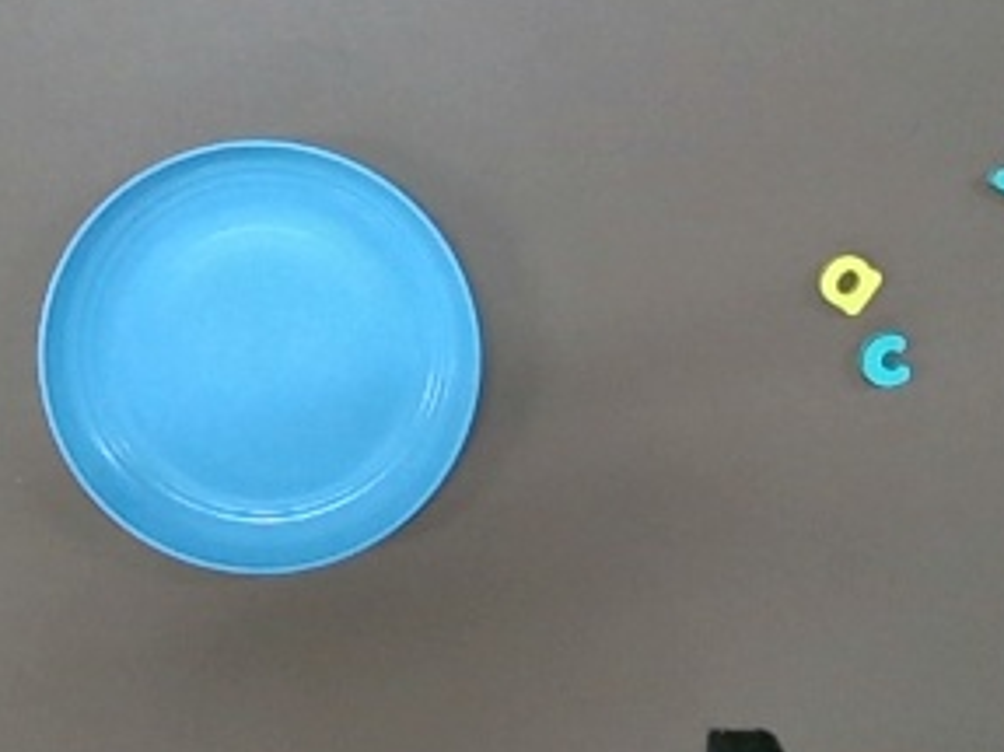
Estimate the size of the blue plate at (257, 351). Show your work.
Actual size ~ 19.7 cm
Edge pixels: (105, 201), (415, 511)
Size in pixels = sqrt((415 - 105)**2 + (511 - 201)**2) = 438 px
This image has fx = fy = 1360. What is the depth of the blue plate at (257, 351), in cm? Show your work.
Distance from the camera = focal length * actual size / size in pixels = 1360 * 19.7 / 438 = 61.2 cm
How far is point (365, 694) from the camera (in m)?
0.65
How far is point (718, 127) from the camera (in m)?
0.63
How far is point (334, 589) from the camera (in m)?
0.65
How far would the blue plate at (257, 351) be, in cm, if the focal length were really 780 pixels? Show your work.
Distance from the camera = focal length * actual size / size in pixels = 780 * 19.7 / 438 = 35.1 cm
